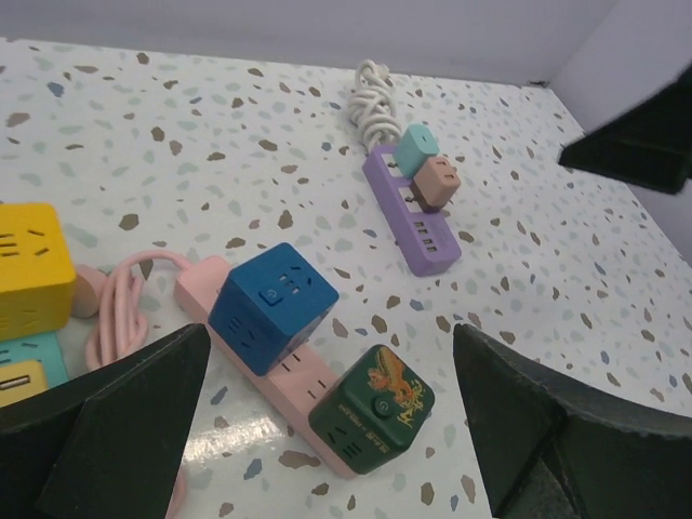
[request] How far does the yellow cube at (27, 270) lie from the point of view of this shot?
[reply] About 22.8 cm.
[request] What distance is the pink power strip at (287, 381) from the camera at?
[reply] About 30.7 cm.
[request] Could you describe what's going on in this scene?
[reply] A robot gripper hovers over a pale, speckled terrazzo-style surface with colorful power strips and chunky plugs on it. A pink strip holds a blue and a dark green cube-shaped plug, while a purple strip farther back holds a small teal one and a peach one. More yellow and teal blocky items sit at the left edge, near a coiled pink cord.
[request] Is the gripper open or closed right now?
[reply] The gripper is open, with a wide gap between its dark fingers.
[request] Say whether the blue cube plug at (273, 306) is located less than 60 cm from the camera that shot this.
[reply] Yes.
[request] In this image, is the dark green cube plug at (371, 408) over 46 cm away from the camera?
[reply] No.
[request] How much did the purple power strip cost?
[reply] I can't tell from the photo.
